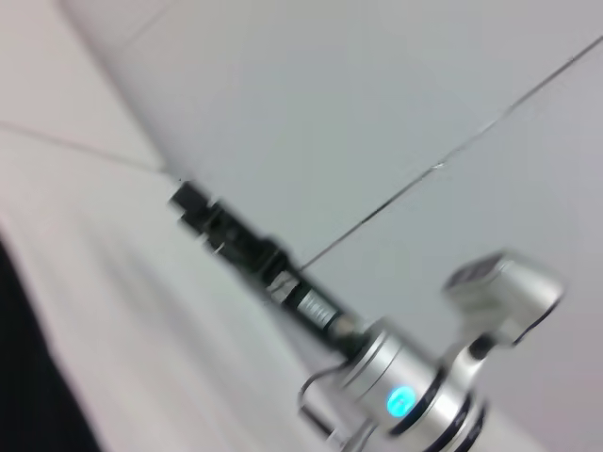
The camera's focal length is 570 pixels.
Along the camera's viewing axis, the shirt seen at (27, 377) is 27.7 cm out.
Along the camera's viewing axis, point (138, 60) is 71.7 cm out.
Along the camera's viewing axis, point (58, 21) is 69.2 cm out.
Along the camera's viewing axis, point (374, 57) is 65.5 cm out.
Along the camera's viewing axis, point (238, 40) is 68.8 cm out.
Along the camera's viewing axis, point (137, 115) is 71.8 cm out.
